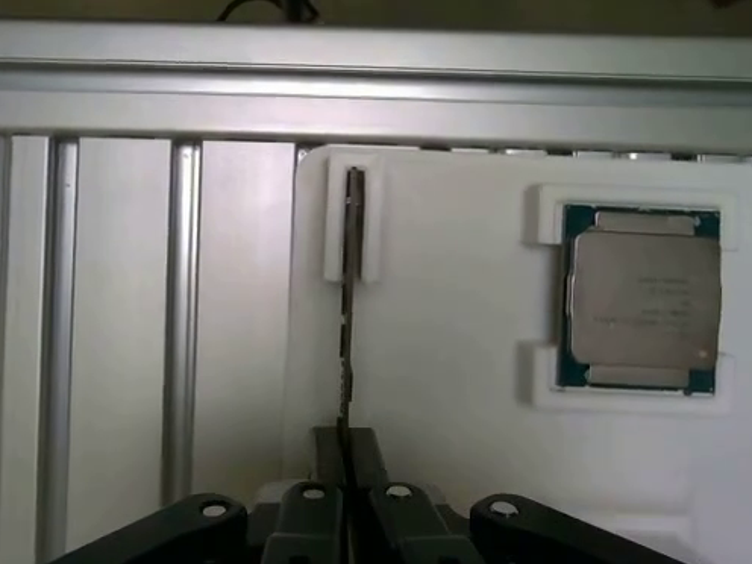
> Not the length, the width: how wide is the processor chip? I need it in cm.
4.3cm
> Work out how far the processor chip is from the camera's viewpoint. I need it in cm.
16.9cm
